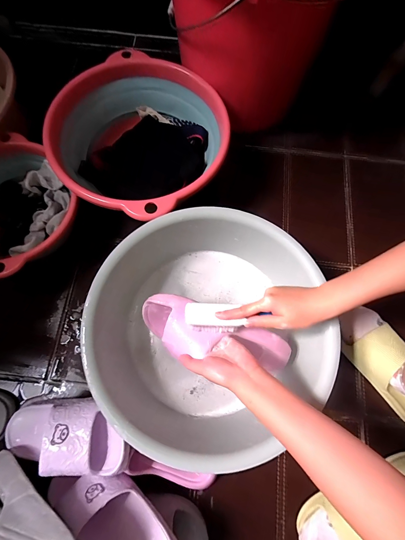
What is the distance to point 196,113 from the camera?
0.604m

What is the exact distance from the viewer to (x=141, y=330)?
0.518 m

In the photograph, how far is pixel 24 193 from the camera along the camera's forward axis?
0.582 metres

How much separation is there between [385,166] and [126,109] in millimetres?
658

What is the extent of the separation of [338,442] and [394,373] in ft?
0.829

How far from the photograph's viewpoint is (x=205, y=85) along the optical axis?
560 millimetres

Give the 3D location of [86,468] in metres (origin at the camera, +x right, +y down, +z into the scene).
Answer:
(-0.167, 0.286, 0.375)

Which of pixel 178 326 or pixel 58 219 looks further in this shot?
pixel 58 219

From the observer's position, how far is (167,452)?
0.352 meters

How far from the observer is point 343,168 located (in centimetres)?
66.3

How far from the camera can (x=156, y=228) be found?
17.88 inches

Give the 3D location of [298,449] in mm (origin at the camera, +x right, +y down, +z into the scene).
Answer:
(111, 208, 301)

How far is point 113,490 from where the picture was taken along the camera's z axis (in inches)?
15.20

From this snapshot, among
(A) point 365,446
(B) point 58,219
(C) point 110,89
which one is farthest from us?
(C) point 110,89

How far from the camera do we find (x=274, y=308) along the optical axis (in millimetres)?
365

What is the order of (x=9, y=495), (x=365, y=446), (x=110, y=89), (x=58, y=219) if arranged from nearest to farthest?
(x=365, y=446) → (x=9, y=495) → (x=58, y=219) → (x=110, y=89)

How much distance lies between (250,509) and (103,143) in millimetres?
866

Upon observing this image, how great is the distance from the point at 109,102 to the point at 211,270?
45.8 centimetres

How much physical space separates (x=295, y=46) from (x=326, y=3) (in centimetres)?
9.2

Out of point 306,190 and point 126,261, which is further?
point 306,190

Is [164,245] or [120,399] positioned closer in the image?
[120,399]

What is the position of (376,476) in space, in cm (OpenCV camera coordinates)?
(17.8, 21.1, 26.5)

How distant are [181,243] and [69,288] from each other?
26.2 cm
